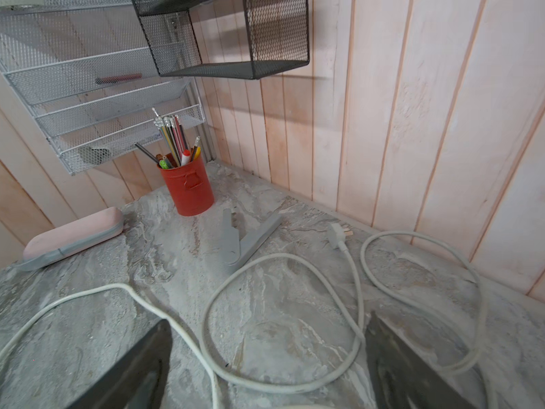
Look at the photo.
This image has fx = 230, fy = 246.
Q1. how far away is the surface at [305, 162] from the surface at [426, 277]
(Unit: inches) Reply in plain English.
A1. In the real scene, the surface at [426, 277] and the surface at [305, 162] are separated by 11.5 in, point to point.

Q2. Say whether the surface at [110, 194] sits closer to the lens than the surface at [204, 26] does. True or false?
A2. false

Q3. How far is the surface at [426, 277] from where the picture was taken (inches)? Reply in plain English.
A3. The surface at [426, 277] appears at a camera distance of 12.8 in.

